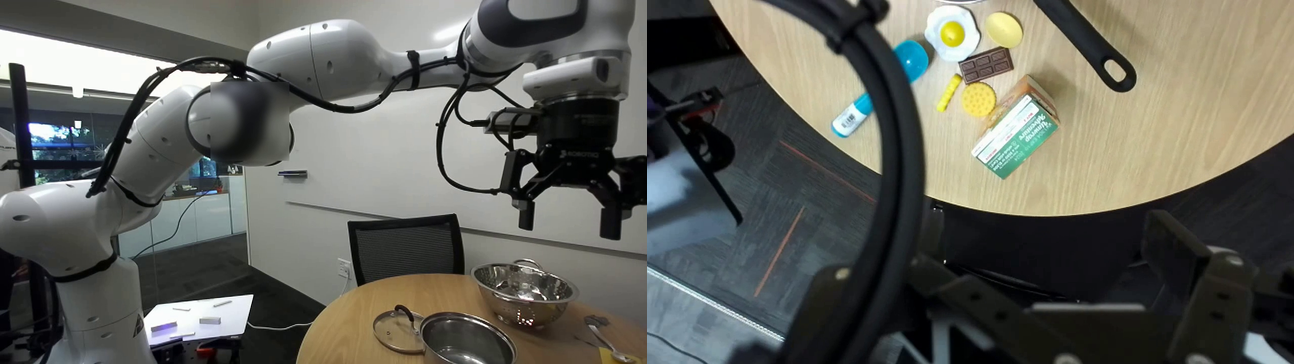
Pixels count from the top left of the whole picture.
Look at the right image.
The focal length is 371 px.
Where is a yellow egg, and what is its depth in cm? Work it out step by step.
Location: (1005, 29)
Edges: (995, 40), (1014, 18)
Span in pixels = √((1014 - 995)² + (40 - 18)²) = 29 px
Real span ≈ 3.5 cm
Distance from the camera = focal length × real span / span in pixels = 371 × 3.5 / 29 = 44.8 cm
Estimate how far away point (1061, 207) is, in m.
0.569
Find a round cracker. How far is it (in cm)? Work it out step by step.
Location: (979, 99)
Edges: (961, 99), (996, 99)
Span in pixels = 996 - 961 = 35 px
Real span ≈ 4.7 cm
Distance from the camera = focal length × real span / span in pixels = 371 × 4.7 / 35 = 49.8 cm
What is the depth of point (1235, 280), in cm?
10.7
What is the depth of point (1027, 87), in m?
0.414
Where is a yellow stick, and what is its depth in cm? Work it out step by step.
Location: (949, 92)
Edges: (938, 110), (959, 75)
Span in pixels = √((959 - 938)² + (110 - 75)²) = 41 px
Real span ≈ 5.5 cm
Distance from the camera = focal length × real span / span in pixels = 371 × 5.5 / 41 = 49.8 cm
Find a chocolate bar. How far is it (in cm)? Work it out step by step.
Location: (987, 65)
Edges: (961, 73), (1010, 56)
Span in pixels = √((1010 - 961)² + (73 - 56)²) = 52 px
Real span ≈ 6.6 cm
Distance from the camera = focal length × real span / span in pixels = 371 × 6.6 / 52 = 47.1 cm
